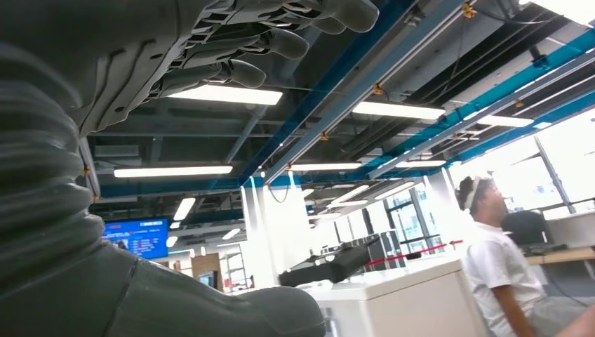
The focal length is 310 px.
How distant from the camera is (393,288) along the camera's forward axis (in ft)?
1.627

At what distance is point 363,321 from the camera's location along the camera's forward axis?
1.488ft
